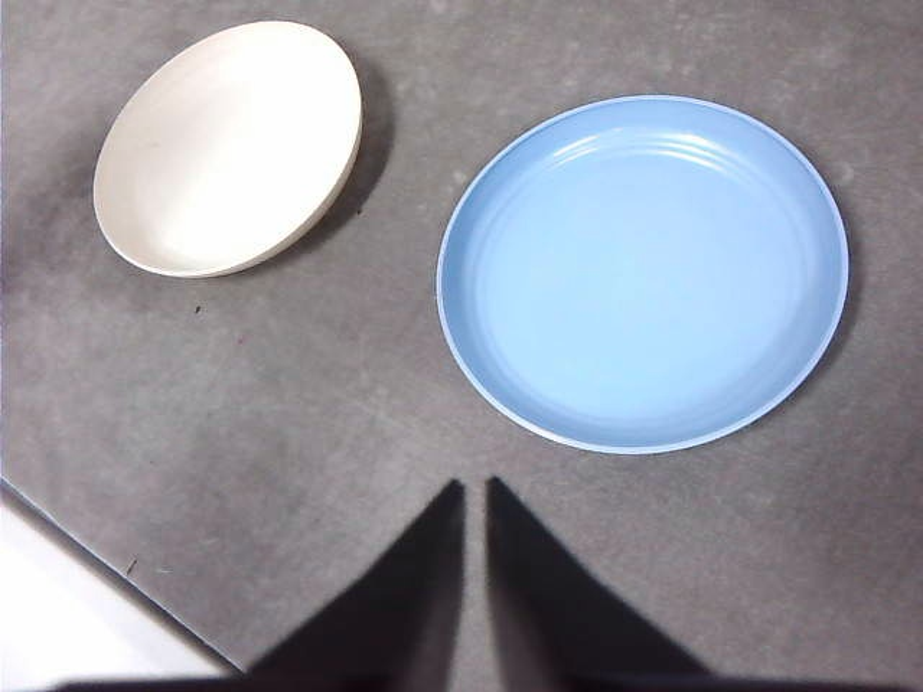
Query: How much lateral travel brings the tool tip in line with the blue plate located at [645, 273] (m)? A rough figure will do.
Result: right: 0.09
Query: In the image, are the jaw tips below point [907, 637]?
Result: No
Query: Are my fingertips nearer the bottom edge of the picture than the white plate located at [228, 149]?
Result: Yes
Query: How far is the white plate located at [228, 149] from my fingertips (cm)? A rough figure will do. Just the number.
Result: 41
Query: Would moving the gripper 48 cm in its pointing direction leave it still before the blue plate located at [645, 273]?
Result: No
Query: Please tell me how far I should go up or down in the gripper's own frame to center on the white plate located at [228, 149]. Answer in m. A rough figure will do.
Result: up: 0.03
